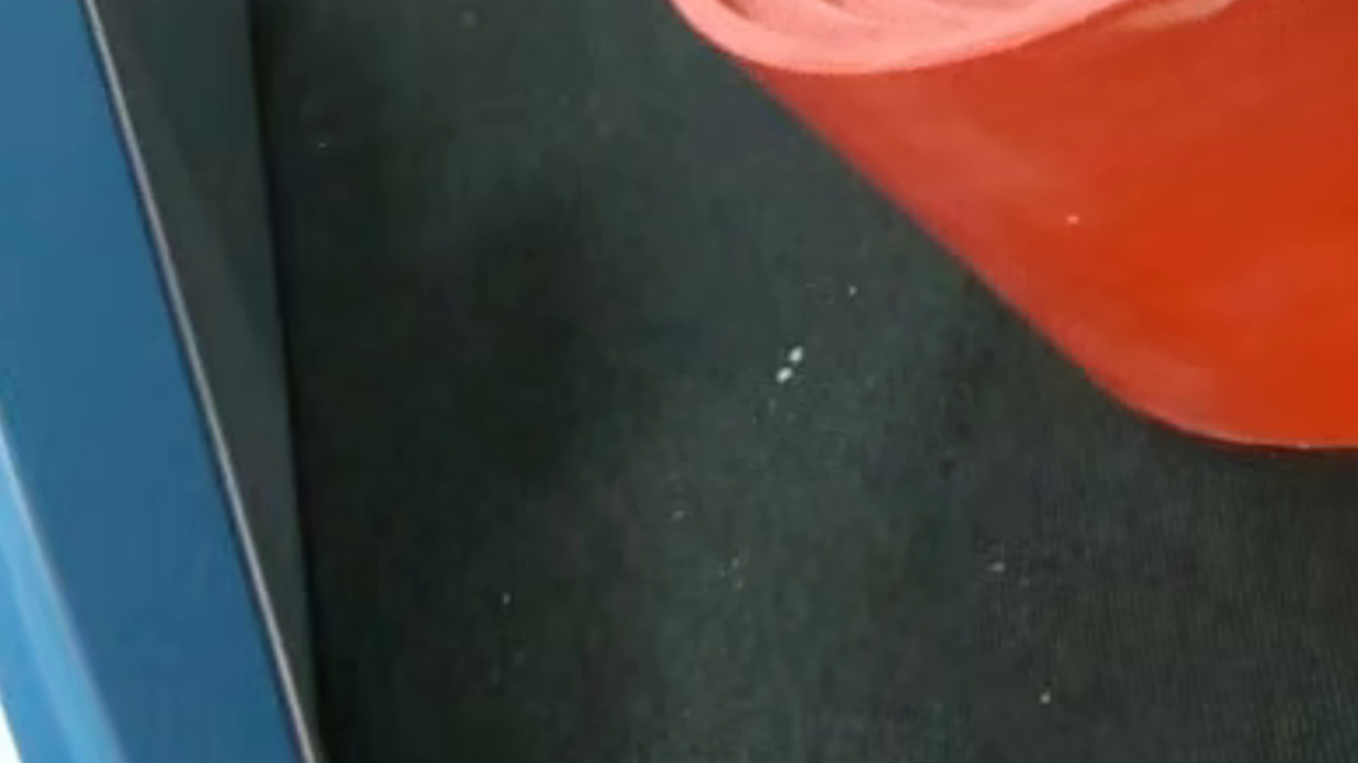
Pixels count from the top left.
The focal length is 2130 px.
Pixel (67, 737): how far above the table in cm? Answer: Approx. 3.8 cm
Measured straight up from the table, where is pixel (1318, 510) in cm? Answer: Approx. 0.0 cm
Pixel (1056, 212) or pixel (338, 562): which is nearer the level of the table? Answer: Pixel (338, 562)
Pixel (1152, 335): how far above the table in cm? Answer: Approx. 1.6 cm
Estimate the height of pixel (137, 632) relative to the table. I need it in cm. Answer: Approx. 3.5 cm
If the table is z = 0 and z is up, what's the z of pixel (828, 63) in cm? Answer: Approx. 4.9 cm
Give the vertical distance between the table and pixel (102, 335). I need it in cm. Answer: Approx. 3.9 cm
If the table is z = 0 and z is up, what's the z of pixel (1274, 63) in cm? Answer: Approx. 4.0 cm
